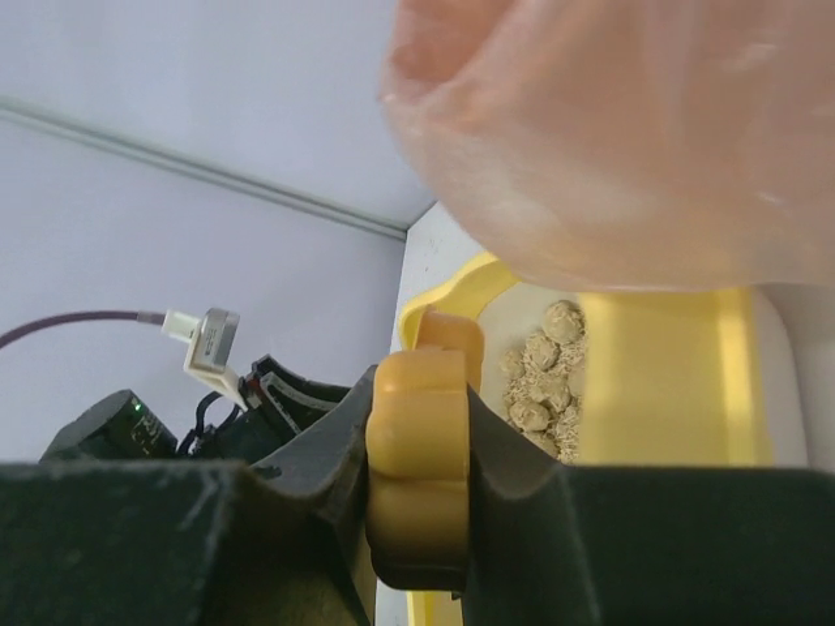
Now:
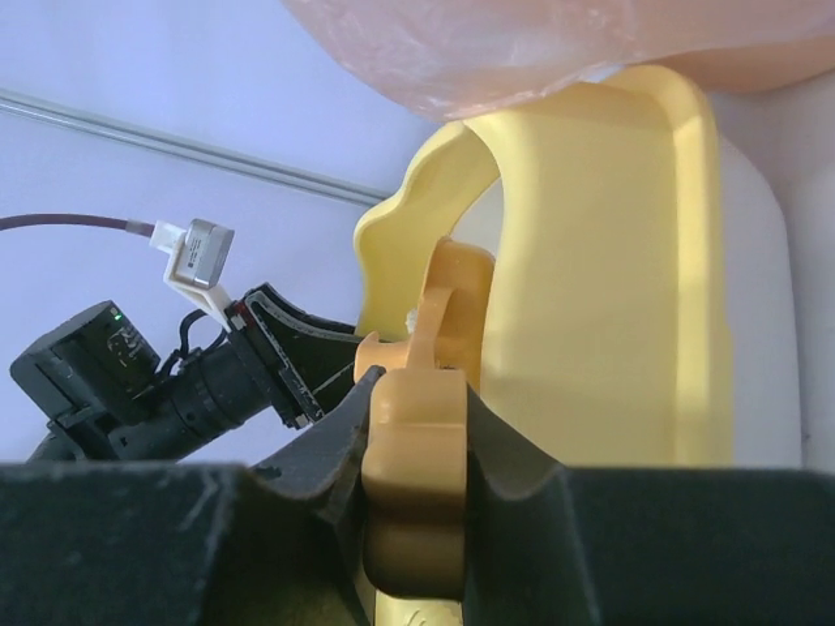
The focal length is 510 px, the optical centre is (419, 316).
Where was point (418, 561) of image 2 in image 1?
moved
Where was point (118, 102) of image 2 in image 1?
[132, 119]
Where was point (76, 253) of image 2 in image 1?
[80, 272]
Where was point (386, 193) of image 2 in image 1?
[395, 222]
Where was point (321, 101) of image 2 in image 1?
[344, 135]
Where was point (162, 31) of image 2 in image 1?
[191, 60]
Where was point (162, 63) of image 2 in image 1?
[185, 88]
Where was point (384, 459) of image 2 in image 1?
moved
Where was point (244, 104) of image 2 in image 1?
[264, 132]
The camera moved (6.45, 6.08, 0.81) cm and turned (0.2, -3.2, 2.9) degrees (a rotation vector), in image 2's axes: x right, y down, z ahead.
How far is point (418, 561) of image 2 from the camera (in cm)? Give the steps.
Match in image 1: it moved, so can't triangulate
Estimated depth ≈ 8.4 cm
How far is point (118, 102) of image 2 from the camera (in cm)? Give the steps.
Match in image 1: (132, 119)
Lens distortion: small
With the camera's turn undone = (132, 119) rotated by (-0.2, 3.2, -2.9) degrees = (160, 140)
Parallax in x = 160 − 118 = 42 px
Pixels from centre = 160 − 419 = -259 px
Depth = (focal length × move right − pixels from centre × move ahead) ÷ parallax = (510 × 6.45 − (-259) × 0.81) ÷ 42 = (3289.5 − (-209.79)) ÷ 42 = 3499.29 ÷ 42 = 83.3 cm
